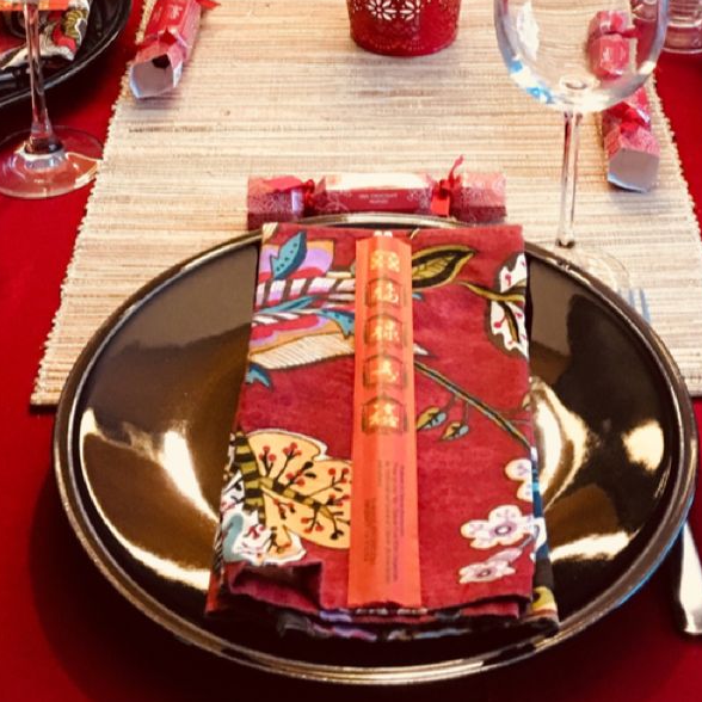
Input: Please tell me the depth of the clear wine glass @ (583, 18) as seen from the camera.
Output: About 117.3 cm
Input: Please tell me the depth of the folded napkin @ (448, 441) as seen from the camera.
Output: About 98.1 cm
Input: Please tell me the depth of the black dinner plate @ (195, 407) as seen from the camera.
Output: About 103.2 cm
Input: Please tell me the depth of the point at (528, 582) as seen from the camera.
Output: About 91.2 cm
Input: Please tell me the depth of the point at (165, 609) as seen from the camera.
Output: About 92.6 cm
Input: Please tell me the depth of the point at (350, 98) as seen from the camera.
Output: About 135.6 cm
